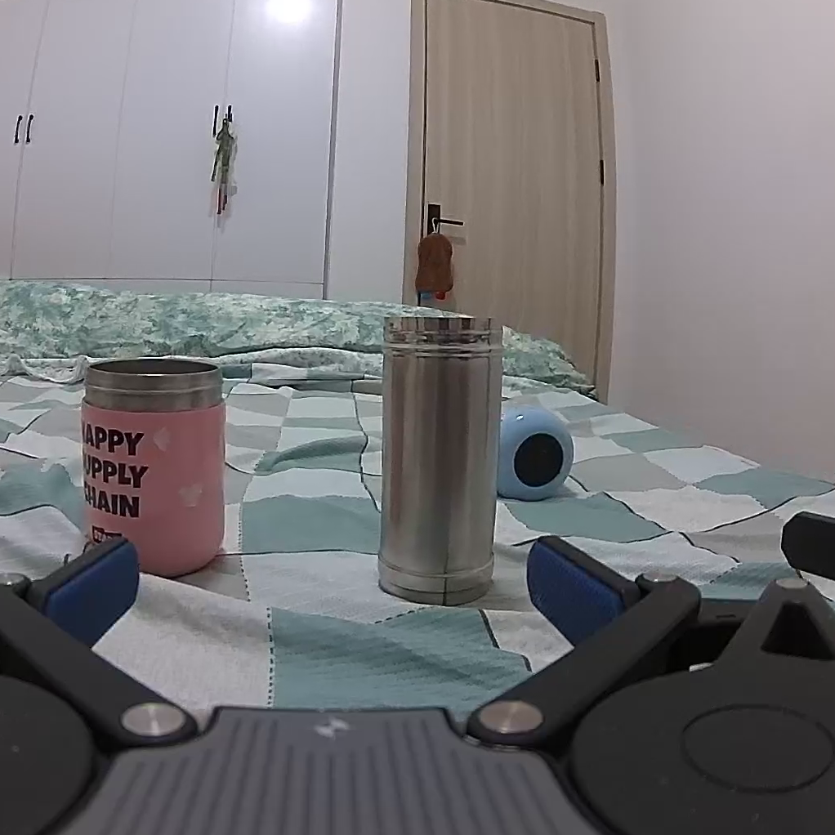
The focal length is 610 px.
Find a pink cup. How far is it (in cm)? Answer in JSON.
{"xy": [154, 468], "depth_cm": 30.1}
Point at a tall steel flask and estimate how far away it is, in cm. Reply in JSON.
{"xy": [438, 460], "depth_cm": 30.1}
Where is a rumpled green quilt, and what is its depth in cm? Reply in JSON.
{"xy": [175, 321], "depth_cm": 118.9}
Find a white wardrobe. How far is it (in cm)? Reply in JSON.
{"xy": [142, 92], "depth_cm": 219.0}
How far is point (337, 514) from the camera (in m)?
0.428
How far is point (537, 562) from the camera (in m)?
0.135
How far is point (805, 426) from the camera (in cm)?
136.2
